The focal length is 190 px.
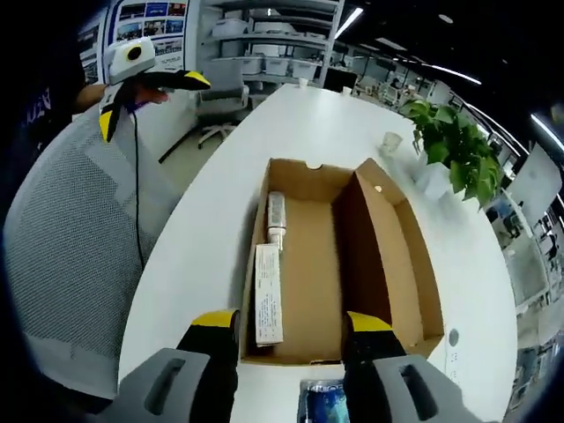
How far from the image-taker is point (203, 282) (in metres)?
0.243

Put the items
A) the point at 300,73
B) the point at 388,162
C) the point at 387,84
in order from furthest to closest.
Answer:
the point at 387,84 > the point at 300,73 > the point at 388,162

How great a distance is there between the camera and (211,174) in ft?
1.253

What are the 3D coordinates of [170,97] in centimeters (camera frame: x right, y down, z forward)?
(-120.9, -130.1, 124.7)

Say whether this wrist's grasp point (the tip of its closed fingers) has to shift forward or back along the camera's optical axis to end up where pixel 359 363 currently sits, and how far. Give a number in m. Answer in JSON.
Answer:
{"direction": "back", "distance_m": 0.071}

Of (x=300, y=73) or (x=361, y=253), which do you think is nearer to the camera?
(x=361, y=253)

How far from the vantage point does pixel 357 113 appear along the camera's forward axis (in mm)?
866

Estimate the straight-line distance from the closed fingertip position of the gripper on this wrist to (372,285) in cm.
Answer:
12.8

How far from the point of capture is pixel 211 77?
4.565ft

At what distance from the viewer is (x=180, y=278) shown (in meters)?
0.239

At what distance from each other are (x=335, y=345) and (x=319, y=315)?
1.95 inches

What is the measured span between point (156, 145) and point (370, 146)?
1.880 metres

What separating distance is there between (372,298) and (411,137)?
3.476ft

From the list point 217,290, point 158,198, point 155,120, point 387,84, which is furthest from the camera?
point 387,84

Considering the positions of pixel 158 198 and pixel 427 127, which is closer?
pixel 158 198

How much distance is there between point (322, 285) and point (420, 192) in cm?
46.4

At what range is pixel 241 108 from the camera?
154.0 centimetres

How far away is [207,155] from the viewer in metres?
1.671

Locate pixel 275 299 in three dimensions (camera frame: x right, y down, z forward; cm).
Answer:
(-1.6, 7.6, 18.5)

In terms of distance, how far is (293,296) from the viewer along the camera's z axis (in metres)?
0.251

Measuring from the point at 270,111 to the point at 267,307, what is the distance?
748 millimetres

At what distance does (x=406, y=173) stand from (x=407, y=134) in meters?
0.589

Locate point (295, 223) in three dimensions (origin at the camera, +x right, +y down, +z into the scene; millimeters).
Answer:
(9, -5, 328)

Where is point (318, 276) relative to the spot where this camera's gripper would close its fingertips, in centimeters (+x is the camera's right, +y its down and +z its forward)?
(3.1, 2.1, 14.7)

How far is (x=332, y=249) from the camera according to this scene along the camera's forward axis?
0.306 meters

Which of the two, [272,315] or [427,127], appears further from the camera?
[427,127]

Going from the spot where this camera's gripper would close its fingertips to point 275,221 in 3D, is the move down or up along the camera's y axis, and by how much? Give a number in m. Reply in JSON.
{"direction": "up", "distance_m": 0.063}
